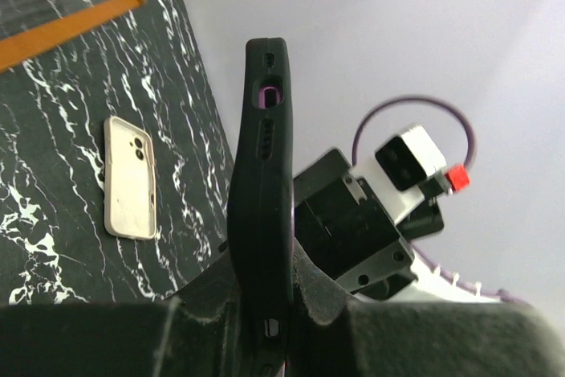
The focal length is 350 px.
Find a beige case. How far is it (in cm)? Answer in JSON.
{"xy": [130, 179], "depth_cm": 44.1}
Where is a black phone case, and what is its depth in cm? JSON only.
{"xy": [262, 161], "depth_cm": 7.5}
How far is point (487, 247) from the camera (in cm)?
71.5
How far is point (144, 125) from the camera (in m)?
0.500
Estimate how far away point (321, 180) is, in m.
0.279
